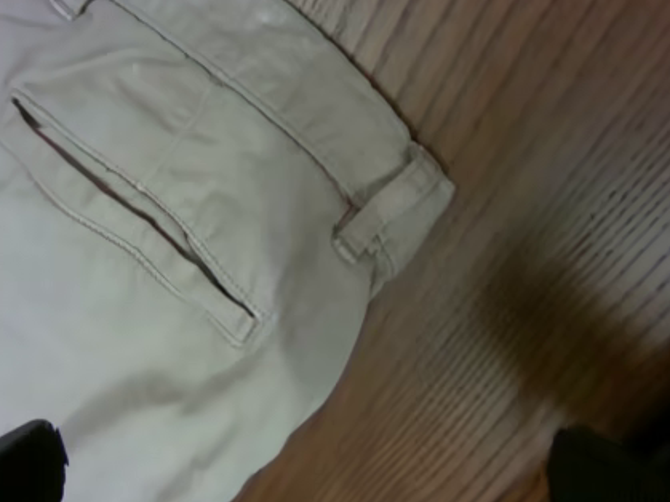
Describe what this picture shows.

A pair of pale beige trousers with a slit pocket and a belt loop lies on a brown wood-grain surface, with dark gripper tips at the bottom edge.

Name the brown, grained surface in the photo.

wooden tabletop or floor

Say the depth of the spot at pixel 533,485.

23.3 cm

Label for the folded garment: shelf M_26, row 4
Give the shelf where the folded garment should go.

M_26

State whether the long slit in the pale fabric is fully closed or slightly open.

The slit is slightly open.

